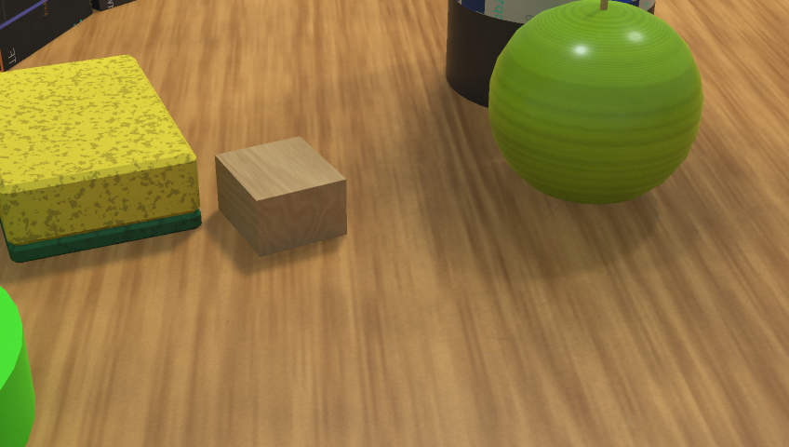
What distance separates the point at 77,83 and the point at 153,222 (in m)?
0.08

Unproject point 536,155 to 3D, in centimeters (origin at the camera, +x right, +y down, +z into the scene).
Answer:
(4.8, -2.3, 40.1)

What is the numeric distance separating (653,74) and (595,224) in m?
0.06

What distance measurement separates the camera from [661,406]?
0.33 m

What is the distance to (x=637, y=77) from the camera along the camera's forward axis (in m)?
0.39

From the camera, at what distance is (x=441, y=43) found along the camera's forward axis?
56.4 cm

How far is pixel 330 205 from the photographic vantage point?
1.312ft

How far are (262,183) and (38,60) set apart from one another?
7.73 inches

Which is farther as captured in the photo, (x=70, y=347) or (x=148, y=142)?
(x=148, y=142)

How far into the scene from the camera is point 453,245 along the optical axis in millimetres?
403

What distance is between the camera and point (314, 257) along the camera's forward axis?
1.297 ft

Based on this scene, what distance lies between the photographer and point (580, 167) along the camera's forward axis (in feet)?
1.30

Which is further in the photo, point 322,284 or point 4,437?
point 322,284

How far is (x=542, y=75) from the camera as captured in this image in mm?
393

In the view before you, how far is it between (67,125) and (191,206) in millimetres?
54

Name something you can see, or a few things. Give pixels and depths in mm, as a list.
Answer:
- block (281, 196): 388 mm

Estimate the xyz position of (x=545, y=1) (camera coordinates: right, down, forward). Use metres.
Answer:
(0.059, -0.087, 0.468)
